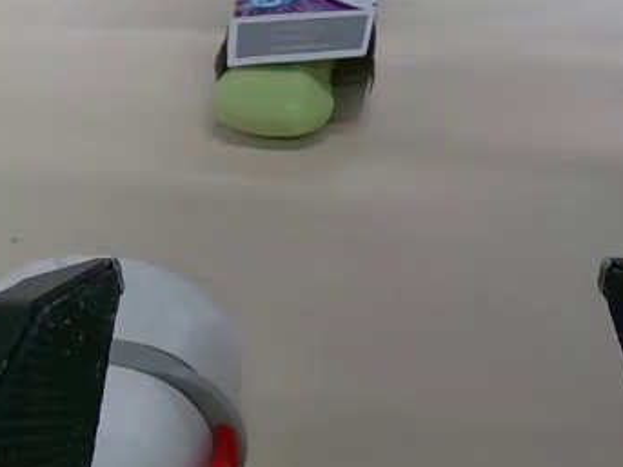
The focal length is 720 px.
the green soap bar aperture needed: 3 centimetres.
longest extent of the green soap bar: 5 centimetres.
